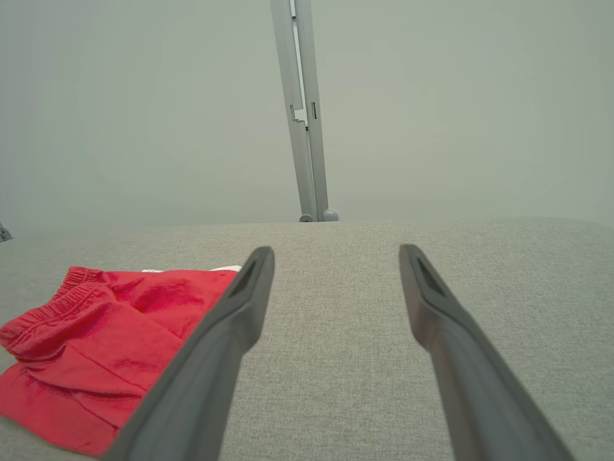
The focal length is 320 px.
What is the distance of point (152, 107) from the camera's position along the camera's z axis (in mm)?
736

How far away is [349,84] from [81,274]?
0.571 meters

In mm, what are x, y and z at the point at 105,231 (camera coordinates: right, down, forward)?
(-338, 2, 548)

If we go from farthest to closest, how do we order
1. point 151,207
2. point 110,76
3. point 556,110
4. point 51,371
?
point 151,207 → point 110,76 → point 556,110 → point 51,371

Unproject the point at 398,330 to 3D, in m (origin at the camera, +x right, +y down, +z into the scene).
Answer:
(0.079, 0.086, 0.270)

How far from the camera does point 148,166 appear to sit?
2.665ft

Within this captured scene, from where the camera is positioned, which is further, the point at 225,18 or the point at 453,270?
the point at 225,18

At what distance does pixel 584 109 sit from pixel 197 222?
917 millimetres

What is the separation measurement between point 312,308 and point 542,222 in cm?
35.3

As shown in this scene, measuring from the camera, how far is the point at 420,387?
22.4cm

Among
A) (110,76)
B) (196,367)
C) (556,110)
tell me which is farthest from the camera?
(110,76)

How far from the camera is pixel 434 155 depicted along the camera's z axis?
68.5cm

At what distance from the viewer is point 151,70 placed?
69.8 centimetres

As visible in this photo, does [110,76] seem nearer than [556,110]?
No

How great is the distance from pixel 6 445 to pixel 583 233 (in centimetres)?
62.0

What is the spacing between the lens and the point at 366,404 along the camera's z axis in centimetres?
21.9

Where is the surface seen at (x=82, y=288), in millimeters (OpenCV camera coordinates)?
(-202, 52, 293)

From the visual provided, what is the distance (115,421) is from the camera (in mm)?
210

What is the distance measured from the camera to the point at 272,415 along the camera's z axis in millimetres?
222

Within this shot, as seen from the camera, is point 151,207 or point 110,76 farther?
point 151,207

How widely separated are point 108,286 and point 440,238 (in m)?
0.374

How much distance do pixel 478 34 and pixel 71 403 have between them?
0.771 metres

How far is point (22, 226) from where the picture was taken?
98.9 centimetres
